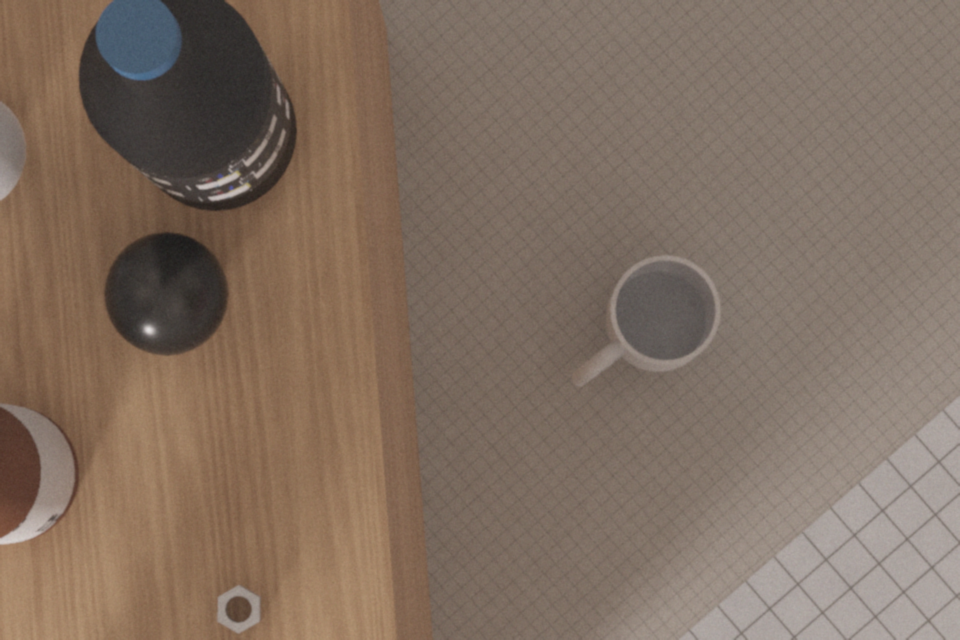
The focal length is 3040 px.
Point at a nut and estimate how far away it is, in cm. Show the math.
Pixel: (228, 619)
Endpoints: (218, 609), (260, 609)
Apparent size = 260 - 218 = 42 px
True size ≈ 1.9 cm
Depth = focal length * true size / apparent size = 3040 * 1.9 / 42 = 137.5 cm
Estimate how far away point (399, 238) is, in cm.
191.0
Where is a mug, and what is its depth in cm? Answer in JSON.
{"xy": [657, 317], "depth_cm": 196.2}
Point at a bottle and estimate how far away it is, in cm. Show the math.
Pixel: (188, 100)
Endpoints: (126, 160), (253, 33)
Apparent size = sqrt((253 - 126)^2 + (160 - 33)^2) = 180 px
True size ≈ 7.3 cm
Depth = focal length * true size / apparent size = 3040 * 7.3 / 180 = 123.3 cm
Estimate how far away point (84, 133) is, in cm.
142.7
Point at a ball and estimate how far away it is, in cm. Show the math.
Pixel: (166, 293)
Endpoints: (122, 250), (210, 337)
Apparent size = sqrt((210 - 122)^2 + (337 - 250)^2) = 124 px
True size ≈ 5.6 cm
Depth = focal length * true size / apparent size = 3040 * 5.6 / 124 = 137.3 cm
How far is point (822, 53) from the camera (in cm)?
197.5
